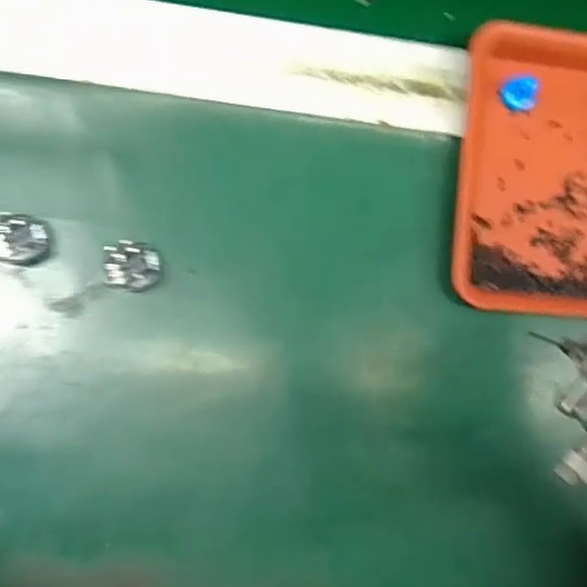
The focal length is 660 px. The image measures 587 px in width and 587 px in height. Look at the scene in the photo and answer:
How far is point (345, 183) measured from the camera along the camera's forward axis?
386mm

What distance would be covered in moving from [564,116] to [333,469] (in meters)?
0.25

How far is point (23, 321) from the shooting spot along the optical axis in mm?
367

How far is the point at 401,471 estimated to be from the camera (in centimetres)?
38.3

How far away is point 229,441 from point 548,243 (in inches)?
8.63

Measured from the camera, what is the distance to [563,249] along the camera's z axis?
0.38 metres

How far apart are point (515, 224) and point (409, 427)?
0.441ft

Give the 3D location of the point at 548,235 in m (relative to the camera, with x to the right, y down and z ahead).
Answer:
(0.151, -0.033, 0.378)

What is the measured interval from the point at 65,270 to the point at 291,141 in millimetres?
141

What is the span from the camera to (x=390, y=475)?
0.38m

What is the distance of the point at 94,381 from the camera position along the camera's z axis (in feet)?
1.22

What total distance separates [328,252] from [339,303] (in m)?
0.03

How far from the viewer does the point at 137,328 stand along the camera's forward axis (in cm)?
37.7

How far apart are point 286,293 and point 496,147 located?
5.80 inches

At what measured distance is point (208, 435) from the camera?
1.248ft

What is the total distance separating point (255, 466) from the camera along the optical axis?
0.38 meters

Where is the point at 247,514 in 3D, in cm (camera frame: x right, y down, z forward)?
(-2.5, 12.7, 37.5)

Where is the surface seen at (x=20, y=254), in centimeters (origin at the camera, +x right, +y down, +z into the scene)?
(-13.9, -1.9, 36.2)
